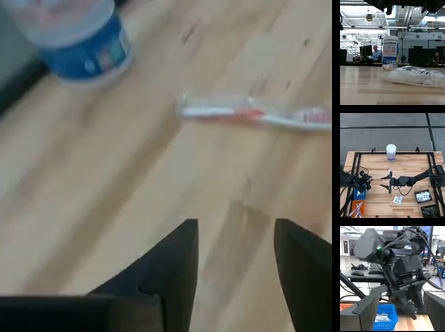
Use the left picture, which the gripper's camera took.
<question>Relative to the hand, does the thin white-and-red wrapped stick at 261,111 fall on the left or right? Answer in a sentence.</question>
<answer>To reach the thin white-and-red wrapped stick at 261,111, the hand has to go right.</answer>
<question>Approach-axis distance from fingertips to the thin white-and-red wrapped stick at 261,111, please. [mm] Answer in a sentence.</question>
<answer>To be level with the thin white-and-red wrapped stick at 261,111, the gripper must still advance 257 mm.</answer>
